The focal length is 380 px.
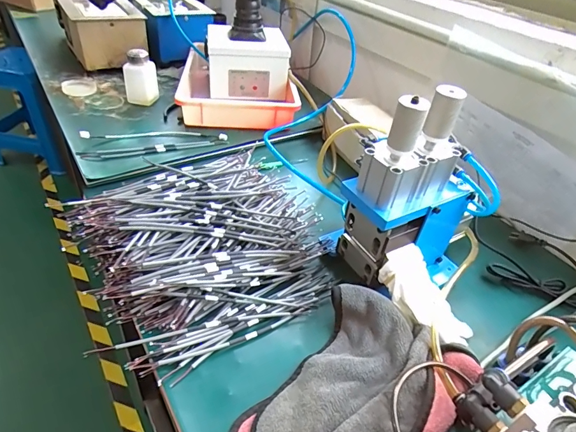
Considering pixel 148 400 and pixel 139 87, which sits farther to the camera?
pixel 148 400

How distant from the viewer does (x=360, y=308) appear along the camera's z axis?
0.440 m

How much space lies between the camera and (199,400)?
15.16 inches

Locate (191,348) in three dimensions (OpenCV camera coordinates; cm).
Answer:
(-10.6, 14.6, 41.8)

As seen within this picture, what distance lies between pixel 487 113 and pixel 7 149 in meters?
1.988

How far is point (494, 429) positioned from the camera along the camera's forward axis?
226mm

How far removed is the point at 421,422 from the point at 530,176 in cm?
48.7

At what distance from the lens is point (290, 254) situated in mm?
512

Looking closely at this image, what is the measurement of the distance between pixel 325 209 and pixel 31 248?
4.701ft

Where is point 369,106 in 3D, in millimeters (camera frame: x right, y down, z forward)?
(169, -225, 782)

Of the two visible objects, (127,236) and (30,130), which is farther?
(30,130)

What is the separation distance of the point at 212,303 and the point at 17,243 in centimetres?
155.6

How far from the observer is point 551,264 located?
613 mm

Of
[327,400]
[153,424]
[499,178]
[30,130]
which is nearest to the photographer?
[327,400]

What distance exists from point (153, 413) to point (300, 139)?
0.808 metres

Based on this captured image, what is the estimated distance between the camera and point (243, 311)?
472 mm

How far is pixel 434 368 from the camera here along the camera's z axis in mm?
384

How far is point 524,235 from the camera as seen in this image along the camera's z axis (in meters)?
0.614

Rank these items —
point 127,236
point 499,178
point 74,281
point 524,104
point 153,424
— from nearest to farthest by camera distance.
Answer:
point 127,236
point 524,104
point 499,178
point 153,424
point 74,281

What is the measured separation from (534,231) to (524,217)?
6.1 centimetres

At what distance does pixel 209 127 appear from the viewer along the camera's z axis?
76.1 centimetres

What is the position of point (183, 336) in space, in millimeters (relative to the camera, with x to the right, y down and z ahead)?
(-116, 133, 422)

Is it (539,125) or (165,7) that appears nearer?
(539,125)
